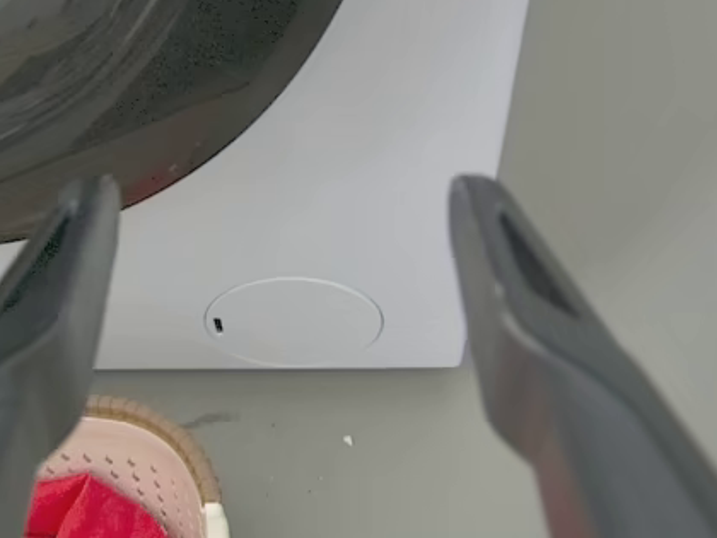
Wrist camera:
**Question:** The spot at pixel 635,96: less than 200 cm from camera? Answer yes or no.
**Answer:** Yes

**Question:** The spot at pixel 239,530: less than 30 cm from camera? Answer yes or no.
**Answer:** No

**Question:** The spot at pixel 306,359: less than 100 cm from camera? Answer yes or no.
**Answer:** Yes

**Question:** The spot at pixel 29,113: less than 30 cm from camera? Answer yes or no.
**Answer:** No

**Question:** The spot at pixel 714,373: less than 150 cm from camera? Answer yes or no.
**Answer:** Yes

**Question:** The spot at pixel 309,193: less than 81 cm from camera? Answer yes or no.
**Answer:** Yes

